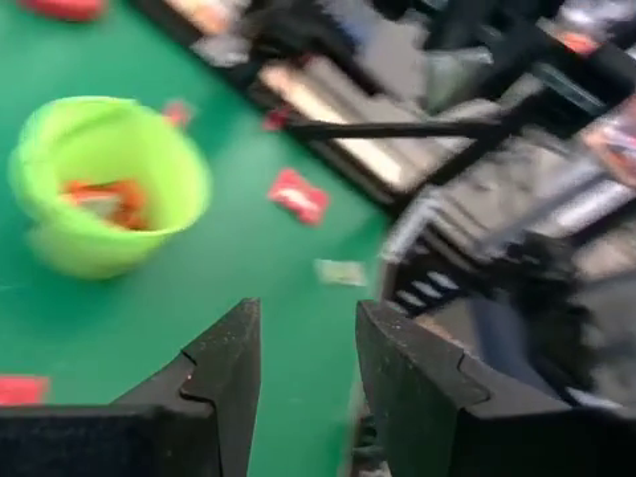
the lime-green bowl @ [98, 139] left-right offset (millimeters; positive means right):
-179
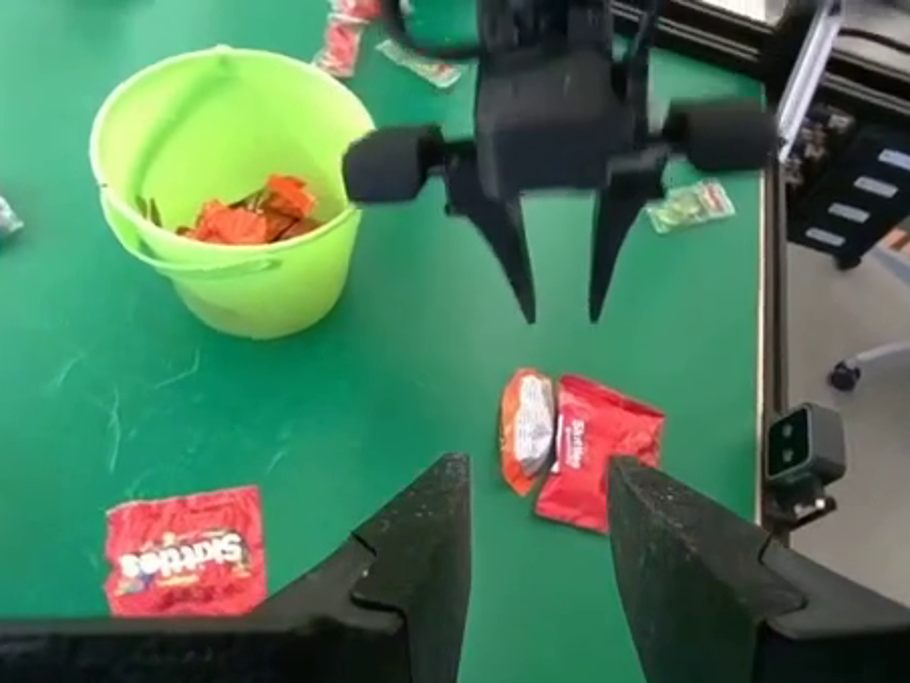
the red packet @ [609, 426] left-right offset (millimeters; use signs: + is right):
+70
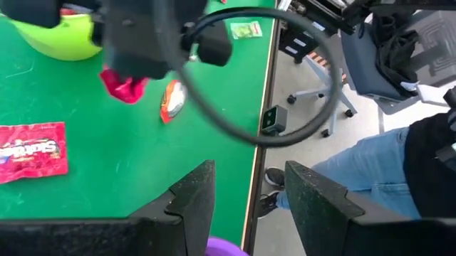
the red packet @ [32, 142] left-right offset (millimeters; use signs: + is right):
-263
